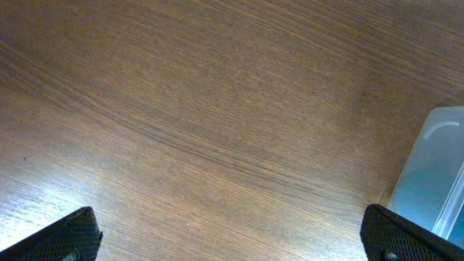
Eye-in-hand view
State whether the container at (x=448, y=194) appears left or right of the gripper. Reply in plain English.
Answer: To bring the tool in line with the container, nudge it right.
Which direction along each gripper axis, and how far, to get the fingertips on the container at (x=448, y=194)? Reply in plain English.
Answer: Using the gripper's own axes, the move from the fingertips to the container at (x=448, y=194) is 16.6 cm right, 6.8 cm down and 9.3 cm forward.
